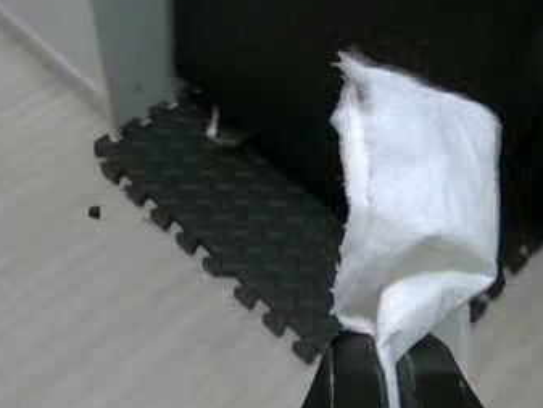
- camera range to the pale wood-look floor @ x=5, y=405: 80.8 cm
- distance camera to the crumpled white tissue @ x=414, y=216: 9.3 cm
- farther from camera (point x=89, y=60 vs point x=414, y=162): point x=89, y=60
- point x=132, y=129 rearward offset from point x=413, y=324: 92.1 cm
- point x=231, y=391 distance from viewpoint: 83.3 cm
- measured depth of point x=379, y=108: 10.5 cm
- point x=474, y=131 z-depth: 10.7 cm
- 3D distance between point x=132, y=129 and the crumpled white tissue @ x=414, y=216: 95.2 cm
